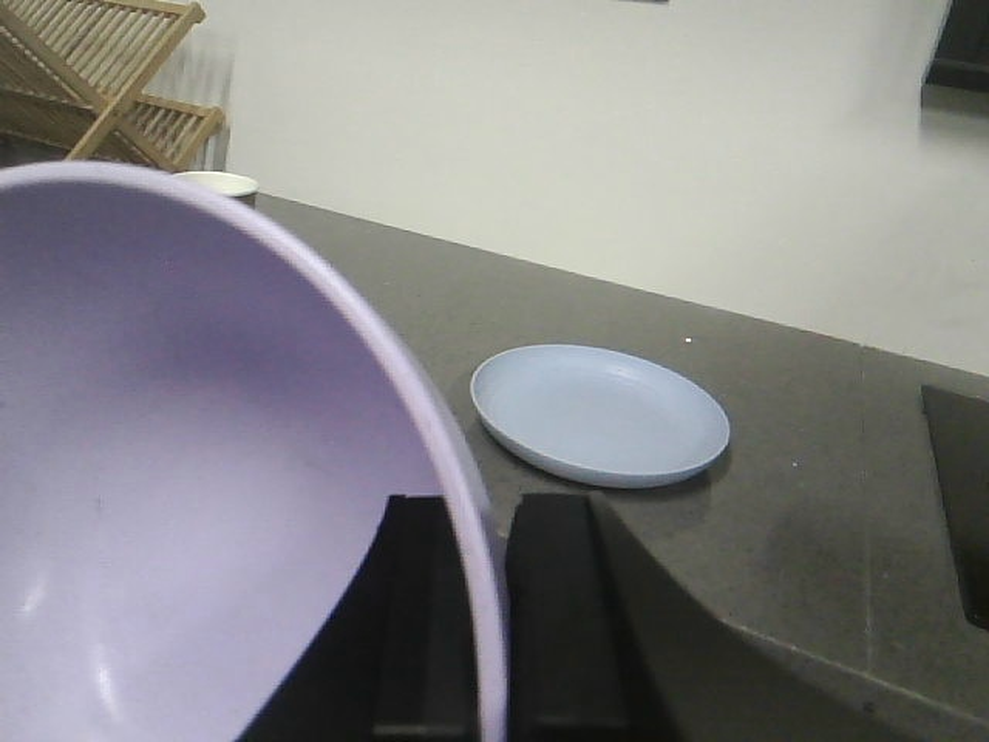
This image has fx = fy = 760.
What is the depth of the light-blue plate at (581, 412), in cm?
63.1
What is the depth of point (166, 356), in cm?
15.1
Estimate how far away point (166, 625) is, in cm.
16.2
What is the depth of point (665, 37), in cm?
94.8
